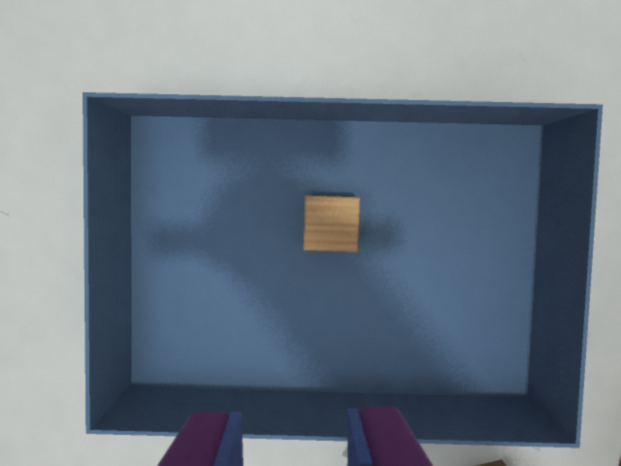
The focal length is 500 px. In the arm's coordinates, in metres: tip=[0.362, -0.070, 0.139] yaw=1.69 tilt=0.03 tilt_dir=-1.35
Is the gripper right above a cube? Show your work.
Cube: at (331, 223)
Spot straight below the gripper: (309, 278)
Error right in the picture: about 0.012 m
Error up in the picture: about 0.034 m
Picture right, in the arm's axes = (cos(yaw), sin(yaw)) = (cos(1.69), sin(1.69)) = (-0.119, 0.993)
Picture up, in the arm's axes = (-sin(yaw), cos(yaw)) = (-0.993, -0.119)
Move = error right * picture right + error up * picture up = 0.012 * (-0.119, 0.993) + 0.034 * (-0.993, -0.119) = (-0.035, 0.008) m
New position = tip + move = (0.362, -0.070) + (-0.035, 0.008) = (0.327, -0.062) m
Length of the move = sqrt((-0.035)^2 + 0.008^2) = 0.036 m
Lined up (within 0.02 m)? 0.036 >= 0.02, so no
